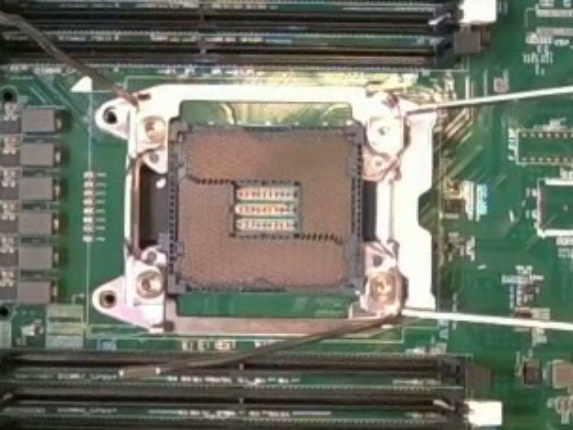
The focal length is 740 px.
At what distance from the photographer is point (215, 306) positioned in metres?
0.23

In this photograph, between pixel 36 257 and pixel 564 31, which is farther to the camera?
pixel 564 31

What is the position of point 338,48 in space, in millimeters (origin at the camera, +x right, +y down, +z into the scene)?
(15, -51, 233)

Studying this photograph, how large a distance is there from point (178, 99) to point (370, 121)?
0.06 metres

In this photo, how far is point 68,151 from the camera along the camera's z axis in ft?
0.73

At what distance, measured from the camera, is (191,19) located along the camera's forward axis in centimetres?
22.8

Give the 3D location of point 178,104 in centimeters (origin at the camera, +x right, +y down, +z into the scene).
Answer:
(-3.4, -3.4, 22.7)

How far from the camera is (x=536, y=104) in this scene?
0.24 meters

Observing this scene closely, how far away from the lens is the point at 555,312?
0.24 metres

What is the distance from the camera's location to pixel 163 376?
224 mm

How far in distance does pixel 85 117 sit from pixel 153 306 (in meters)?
0.06

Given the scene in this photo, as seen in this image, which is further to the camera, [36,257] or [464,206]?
[464,206]

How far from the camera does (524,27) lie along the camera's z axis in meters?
0.24

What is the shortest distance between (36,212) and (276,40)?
90mm

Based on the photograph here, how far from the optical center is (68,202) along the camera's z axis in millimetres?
223

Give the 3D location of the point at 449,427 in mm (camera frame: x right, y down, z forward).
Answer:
(48, 63, 228)

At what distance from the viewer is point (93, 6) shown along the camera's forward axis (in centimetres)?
22.4

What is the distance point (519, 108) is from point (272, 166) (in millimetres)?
79

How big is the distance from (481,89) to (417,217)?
0.157 ft

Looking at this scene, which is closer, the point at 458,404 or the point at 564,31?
the point at 458,404

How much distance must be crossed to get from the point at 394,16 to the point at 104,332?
0.13 meters
